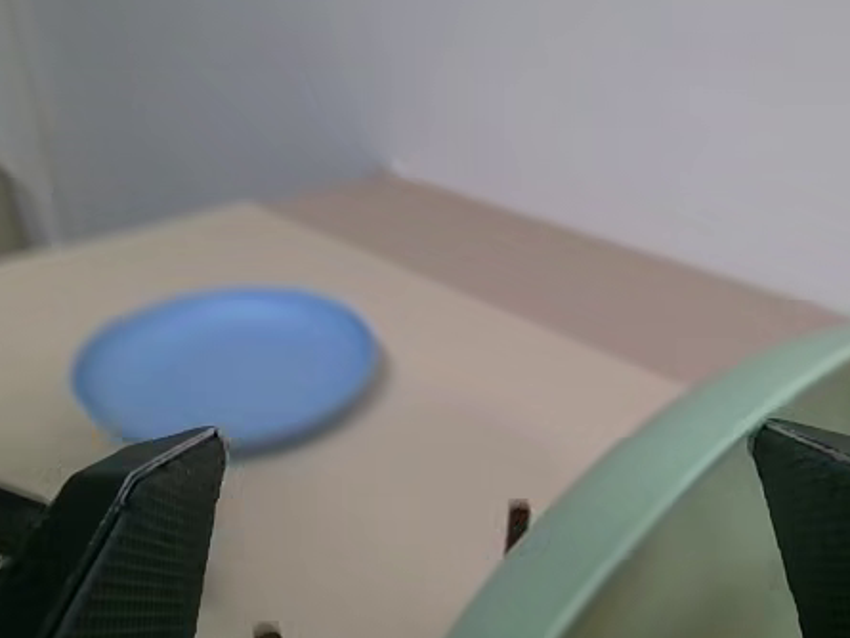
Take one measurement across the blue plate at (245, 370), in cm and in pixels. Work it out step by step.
Actual size ≈ 18.7 cm
Opposite edges: (73, 370), (375, 370)
Apparent size = 375 − 73 = 302 px
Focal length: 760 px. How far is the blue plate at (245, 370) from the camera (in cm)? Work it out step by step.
Distance from the camera = focal length × actual size ÷ apparent size = 760 × 18.7 ÷ 302 = 47.1 cm
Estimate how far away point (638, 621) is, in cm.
13.2
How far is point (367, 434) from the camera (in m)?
0.450
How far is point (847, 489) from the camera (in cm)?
7.9
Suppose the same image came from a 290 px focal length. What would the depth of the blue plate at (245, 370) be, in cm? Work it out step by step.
Distance from the camera = focal length × actual size ÷ apparent size = 290 × 18.7 ÷ 302 = 18.0 cm
